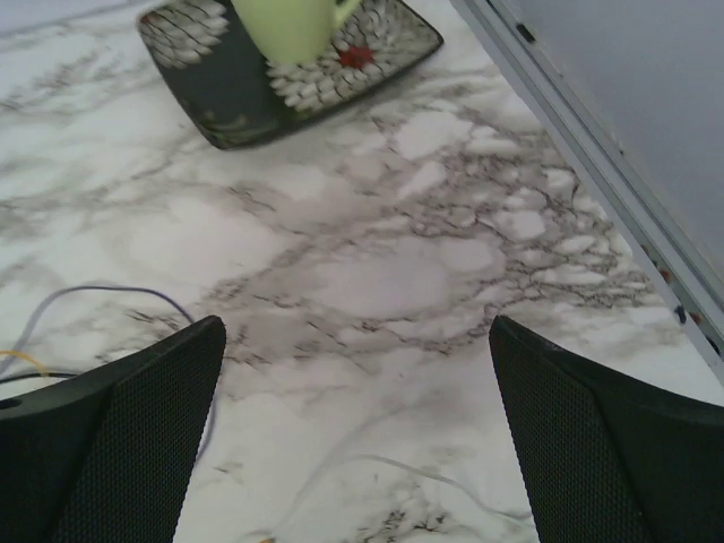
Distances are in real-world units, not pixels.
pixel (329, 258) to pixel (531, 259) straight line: 12.3 centimeters
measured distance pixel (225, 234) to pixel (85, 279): 9.3 centimeters
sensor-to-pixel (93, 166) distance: 32.9 centimeters
